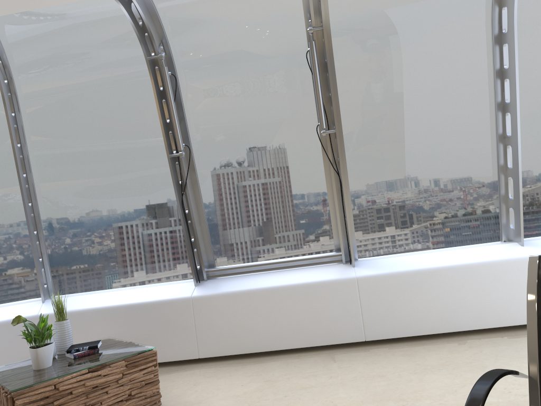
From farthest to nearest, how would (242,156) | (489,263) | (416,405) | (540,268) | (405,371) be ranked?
1. (242,156)
2. (489,263)
3. (405,371)
4. (416,405)
5. (540,268)

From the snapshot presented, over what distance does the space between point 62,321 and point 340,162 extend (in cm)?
265

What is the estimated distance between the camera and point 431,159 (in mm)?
4441

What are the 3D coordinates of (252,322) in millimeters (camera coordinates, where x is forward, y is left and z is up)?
(4311, 168, -1101)

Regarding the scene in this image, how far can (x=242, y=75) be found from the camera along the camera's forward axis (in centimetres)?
437

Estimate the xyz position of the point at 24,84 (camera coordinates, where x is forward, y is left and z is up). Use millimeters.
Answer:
(4501, 2368, 1134)

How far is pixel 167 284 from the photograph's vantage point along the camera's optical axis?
477cm

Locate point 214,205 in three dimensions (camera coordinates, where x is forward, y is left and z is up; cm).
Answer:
(470, 56, -2)

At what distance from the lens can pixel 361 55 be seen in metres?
4.25

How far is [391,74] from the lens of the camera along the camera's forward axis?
427cm

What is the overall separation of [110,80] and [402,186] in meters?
2.98

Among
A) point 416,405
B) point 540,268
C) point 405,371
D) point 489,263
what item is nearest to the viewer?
point 540,268

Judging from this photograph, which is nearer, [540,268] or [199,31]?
[540,268]

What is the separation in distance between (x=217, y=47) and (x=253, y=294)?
229 centimetres

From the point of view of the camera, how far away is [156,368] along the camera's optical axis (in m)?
3.41

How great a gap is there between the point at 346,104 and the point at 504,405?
2748 millimetres

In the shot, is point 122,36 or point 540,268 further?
point 122,36

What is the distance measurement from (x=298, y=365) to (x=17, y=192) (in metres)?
3.27

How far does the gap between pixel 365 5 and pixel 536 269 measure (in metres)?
3.06

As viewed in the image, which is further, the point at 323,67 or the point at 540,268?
the point at 323,67

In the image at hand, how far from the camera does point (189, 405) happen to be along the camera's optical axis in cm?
333

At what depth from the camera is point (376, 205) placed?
15.1ft

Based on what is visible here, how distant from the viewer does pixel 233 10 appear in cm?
407
